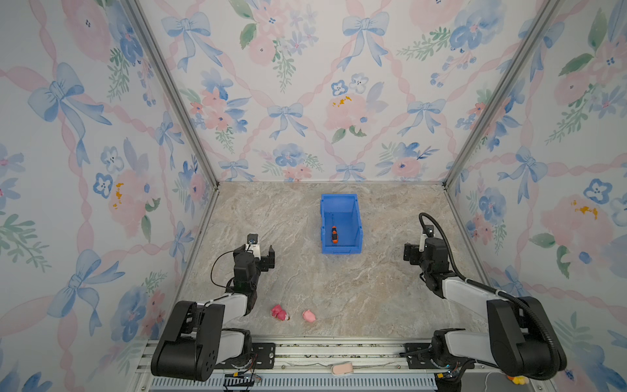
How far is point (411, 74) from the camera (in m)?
0.868
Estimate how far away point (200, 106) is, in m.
0.947
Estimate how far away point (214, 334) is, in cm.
44.7
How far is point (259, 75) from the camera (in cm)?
87.3
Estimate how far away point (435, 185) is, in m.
1.226
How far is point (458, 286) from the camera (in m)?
0.596
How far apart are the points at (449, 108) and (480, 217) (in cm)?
46.6
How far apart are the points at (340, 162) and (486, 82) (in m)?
0.620
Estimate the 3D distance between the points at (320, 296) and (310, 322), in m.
0.096
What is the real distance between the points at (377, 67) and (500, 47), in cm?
38.9
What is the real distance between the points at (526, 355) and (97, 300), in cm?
91.4
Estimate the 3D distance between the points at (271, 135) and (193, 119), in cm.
31.6
